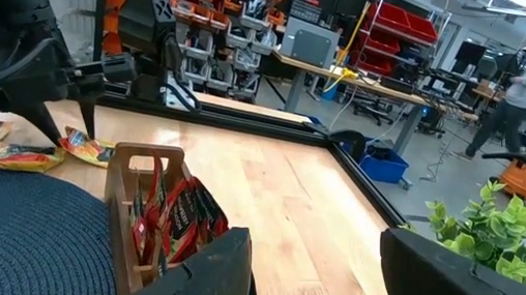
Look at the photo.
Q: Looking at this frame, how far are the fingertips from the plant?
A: 0.195 m
